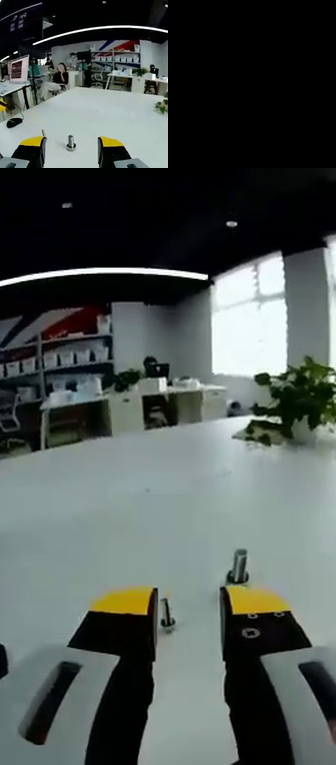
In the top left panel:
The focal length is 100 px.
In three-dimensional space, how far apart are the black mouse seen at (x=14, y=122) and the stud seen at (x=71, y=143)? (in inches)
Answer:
Just about 14.7 inches.
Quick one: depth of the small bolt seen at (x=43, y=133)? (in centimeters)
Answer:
Looks like 34.0 centimeters.
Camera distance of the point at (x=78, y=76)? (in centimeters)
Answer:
The camera is 419.5 centimeters from the point at (x=78, y=76).
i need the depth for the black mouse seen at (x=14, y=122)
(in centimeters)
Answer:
42.5 centimeters or so.
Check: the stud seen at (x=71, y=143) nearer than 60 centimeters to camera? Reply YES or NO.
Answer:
YES
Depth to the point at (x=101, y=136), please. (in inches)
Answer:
15.4 inches from the camera.
